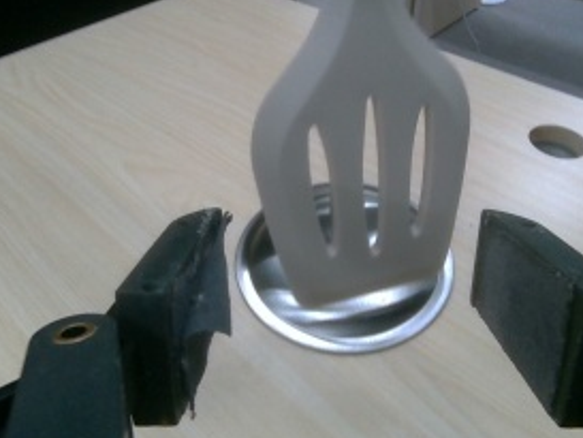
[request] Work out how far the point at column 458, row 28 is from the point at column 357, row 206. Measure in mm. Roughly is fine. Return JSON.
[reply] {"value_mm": 2380}
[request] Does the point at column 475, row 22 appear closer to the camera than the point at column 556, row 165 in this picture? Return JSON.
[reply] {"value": false}
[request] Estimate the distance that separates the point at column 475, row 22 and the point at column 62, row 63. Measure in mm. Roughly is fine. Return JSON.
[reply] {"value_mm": 2245}
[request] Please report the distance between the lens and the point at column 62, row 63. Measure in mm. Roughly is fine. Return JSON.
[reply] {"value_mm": 532}
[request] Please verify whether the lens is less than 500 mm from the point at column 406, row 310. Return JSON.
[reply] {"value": true}
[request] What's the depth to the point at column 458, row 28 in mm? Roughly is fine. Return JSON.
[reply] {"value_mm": 2210}
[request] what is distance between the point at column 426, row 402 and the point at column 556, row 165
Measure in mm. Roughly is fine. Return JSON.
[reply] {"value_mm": 239}
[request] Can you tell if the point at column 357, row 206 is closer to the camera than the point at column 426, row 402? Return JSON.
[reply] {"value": true}
